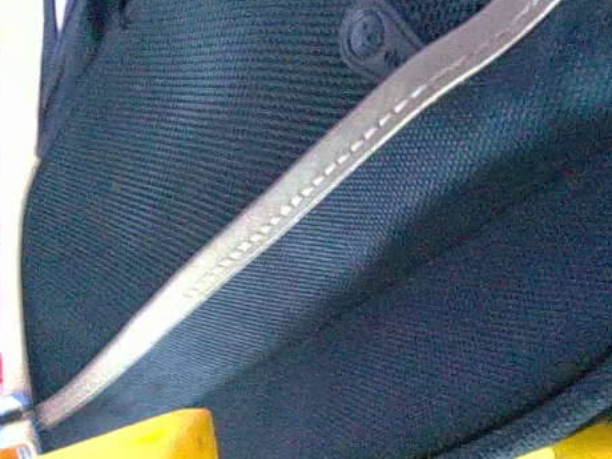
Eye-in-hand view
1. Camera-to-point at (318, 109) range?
Close to 0.111 m.
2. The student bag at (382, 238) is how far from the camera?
Somewhere near 0.102 m.
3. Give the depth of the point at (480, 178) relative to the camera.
It's about 0.088 m away.
